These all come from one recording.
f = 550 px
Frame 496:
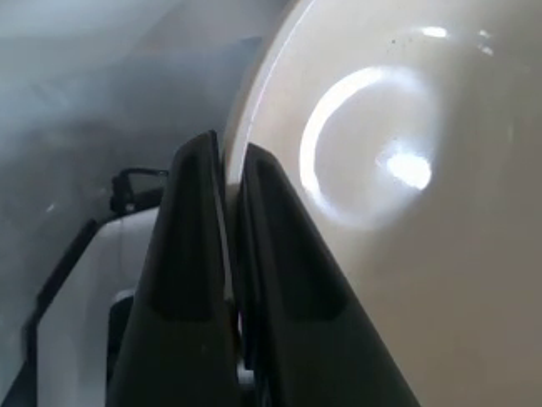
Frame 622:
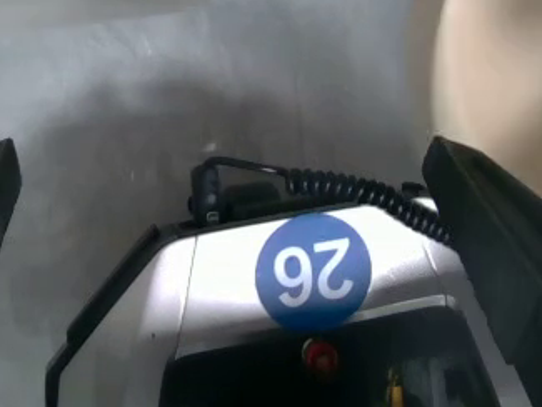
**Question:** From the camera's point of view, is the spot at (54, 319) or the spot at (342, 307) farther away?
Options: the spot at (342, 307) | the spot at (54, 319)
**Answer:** the spot at (54, 319)

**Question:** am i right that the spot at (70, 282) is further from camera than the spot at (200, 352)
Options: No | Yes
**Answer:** Yes

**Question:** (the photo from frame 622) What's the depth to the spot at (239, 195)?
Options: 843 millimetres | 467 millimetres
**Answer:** 467 millimetres

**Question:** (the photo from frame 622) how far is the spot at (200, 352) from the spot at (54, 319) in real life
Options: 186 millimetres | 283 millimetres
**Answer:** 283 millimetres

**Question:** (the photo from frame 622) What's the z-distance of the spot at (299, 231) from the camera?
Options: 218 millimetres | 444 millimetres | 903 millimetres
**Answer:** 444 millimetres

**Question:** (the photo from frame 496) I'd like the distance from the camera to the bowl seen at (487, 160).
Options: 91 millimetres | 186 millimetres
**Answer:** 186 millimetres

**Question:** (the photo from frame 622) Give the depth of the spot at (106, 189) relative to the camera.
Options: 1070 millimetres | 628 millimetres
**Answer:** 628 millimetres

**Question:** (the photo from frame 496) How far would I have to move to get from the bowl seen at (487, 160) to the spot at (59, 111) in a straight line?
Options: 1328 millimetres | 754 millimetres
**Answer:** 754 millimetres

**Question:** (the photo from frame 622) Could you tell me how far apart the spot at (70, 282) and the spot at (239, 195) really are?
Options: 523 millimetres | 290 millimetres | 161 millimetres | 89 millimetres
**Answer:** 290 millimetres

